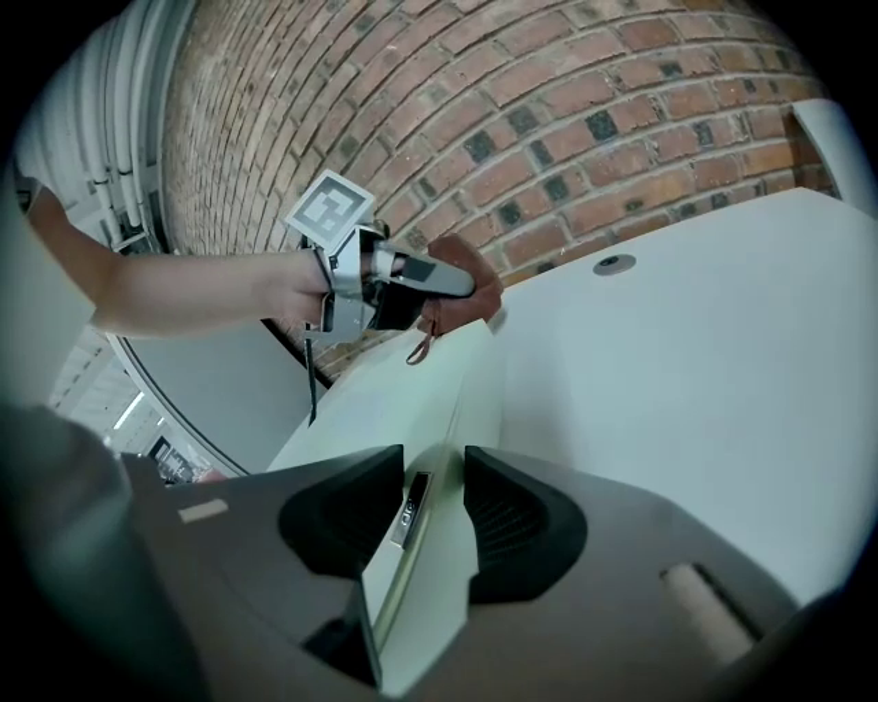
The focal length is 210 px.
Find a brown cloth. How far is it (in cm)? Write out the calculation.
Position in the image: (443, 316)
Endpoints: (432, 298), (498, 311)
Apparent size = √((498 − 432)² + (311 − 298)²) = 67 px
Real size ≈ 7.4 cm
Depth = focal length × real size ÷ apparent size = 210 × 7.4 ÷ 67 = 23.2 cm
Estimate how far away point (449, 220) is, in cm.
33.9
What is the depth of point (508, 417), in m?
0.168
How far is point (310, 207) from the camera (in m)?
0.148
